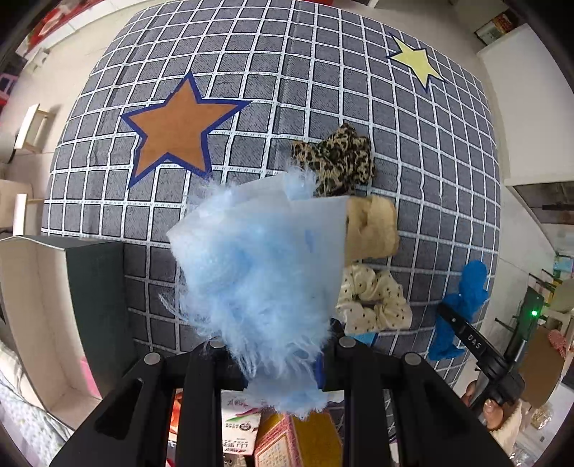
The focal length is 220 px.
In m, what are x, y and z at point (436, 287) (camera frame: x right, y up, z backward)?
(0.217, -0.059, -0.250)

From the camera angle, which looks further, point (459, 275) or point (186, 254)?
point (459, 275)

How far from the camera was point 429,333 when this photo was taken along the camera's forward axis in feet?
0.842

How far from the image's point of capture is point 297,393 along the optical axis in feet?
0.251

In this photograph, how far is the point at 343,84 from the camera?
217 millimetres

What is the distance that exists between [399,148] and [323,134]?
4.00 inches

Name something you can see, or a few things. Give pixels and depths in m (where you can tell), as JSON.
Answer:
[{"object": "dark green box", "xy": [97, 305], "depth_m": 0.152}, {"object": "orange star", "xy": [176, 129], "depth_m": 0.203}, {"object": "yellow star", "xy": [416, 61]}, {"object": "cream dotted scrunchie", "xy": [373, 302], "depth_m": 0.219}, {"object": "tan rolled cloth", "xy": [373, 230], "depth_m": 0.191}, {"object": "leopard-print scrunchie", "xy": [337, 162]}]

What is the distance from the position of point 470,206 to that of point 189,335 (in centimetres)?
43.0

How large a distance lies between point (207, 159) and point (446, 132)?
0.341 m

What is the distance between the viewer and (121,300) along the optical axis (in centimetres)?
20.3

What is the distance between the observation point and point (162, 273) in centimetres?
21.6

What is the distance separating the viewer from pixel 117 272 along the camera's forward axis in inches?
7.78

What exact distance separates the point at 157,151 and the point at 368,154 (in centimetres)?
22.9

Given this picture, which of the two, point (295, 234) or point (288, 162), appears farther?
point (288, 162)

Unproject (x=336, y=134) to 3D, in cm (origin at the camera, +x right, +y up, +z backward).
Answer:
(5.3, 10.8, -19.3)

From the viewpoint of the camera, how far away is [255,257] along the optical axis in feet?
0.246

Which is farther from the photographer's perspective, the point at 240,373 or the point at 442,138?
the point at 442,138

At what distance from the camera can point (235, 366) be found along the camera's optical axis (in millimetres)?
73
